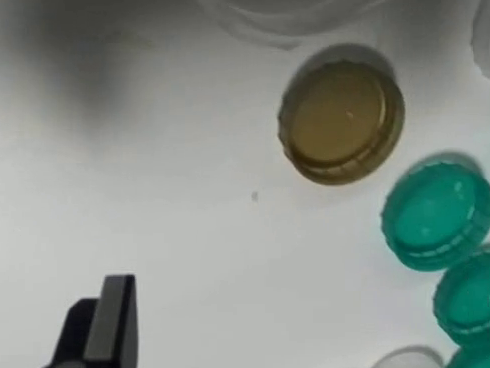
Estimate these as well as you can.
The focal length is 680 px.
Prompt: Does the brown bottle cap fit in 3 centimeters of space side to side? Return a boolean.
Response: false

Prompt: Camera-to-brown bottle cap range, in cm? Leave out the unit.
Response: 22.3

